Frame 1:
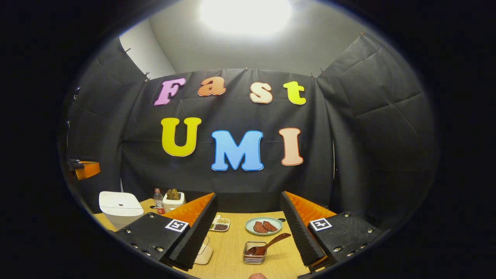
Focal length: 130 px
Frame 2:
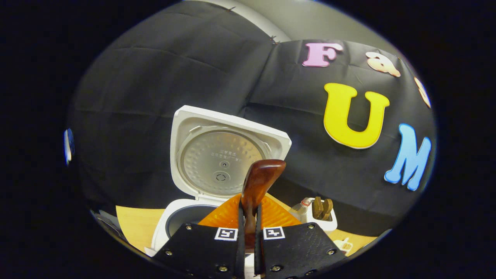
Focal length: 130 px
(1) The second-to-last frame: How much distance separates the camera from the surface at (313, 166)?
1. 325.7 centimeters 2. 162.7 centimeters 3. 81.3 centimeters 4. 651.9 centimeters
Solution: 3.
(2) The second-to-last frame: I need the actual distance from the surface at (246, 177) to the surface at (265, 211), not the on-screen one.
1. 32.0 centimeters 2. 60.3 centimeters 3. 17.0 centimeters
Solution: 1.
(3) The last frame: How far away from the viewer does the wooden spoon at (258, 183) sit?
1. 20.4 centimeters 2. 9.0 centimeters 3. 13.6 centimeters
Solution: 2.
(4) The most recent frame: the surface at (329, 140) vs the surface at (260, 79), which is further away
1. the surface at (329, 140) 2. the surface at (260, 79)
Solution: 2.
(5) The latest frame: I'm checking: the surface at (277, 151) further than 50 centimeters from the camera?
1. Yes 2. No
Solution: 2.
